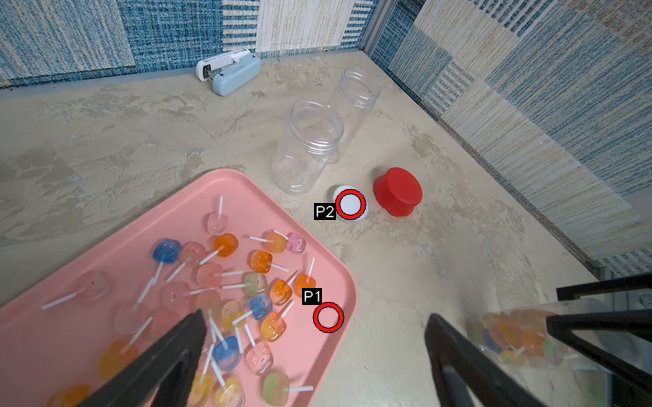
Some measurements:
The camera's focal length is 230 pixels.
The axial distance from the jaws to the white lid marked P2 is 217 mm.
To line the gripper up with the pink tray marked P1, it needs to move 14 mm right.
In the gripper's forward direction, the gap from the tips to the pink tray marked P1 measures 98 mm.
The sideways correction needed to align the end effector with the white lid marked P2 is 48 mm right.
